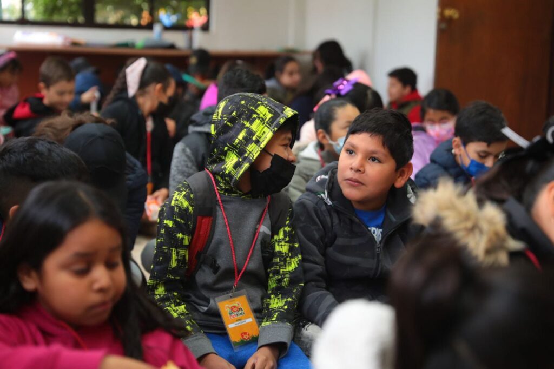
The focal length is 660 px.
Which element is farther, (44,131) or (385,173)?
(44,131)

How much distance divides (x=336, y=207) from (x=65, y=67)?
9.81 feet

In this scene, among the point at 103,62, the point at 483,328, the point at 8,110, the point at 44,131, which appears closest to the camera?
the point at 483,328

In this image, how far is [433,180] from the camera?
331 centimetres

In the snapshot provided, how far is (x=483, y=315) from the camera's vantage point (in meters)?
0.99

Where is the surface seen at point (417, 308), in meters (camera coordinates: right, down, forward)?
(0.22, 0.20, 1.05)

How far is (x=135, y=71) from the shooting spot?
13.9 ft

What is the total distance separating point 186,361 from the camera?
157 centimetres

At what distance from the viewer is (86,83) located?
245 inches

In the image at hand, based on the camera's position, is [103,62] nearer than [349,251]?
No

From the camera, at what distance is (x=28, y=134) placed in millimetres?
4234

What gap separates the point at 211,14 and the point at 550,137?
7.83 m

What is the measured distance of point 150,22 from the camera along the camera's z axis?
875cm

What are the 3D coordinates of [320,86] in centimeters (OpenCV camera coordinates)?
(37, -83, 562)

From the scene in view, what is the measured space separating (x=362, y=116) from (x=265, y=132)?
429mm

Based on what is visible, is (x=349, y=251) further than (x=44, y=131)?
No

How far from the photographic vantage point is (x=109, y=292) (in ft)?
4.61

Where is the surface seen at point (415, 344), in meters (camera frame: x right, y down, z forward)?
(0.22, 0.26, 1.05)

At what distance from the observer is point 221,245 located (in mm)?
2143

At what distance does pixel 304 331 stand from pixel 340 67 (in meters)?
5.10

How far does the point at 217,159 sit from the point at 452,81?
433 cm

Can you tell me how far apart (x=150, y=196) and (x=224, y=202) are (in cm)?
213

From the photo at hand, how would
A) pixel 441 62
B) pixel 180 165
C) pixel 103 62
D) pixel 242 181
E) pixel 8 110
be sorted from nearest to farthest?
pixel 242 181 < pixel 180 165 < pixel 8 110 < pixel 441 62 < pixel 103 62
